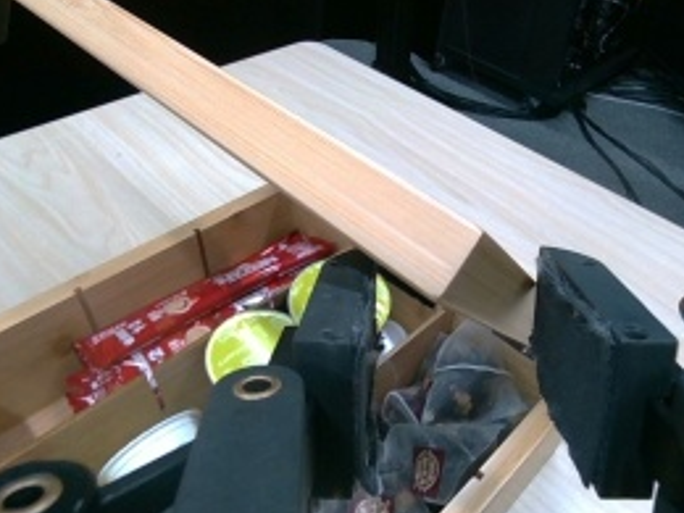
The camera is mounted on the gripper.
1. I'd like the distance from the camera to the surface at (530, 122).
approx. 1.8 m
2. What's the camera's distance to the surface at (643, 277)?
approx. 0.4 m
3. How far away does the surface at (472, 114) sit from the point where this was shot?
approx. 1.8 m
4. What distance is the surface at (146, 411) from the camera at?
approx. 0.3 m
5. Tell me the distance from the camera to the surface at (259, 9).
approx. 1.3 m
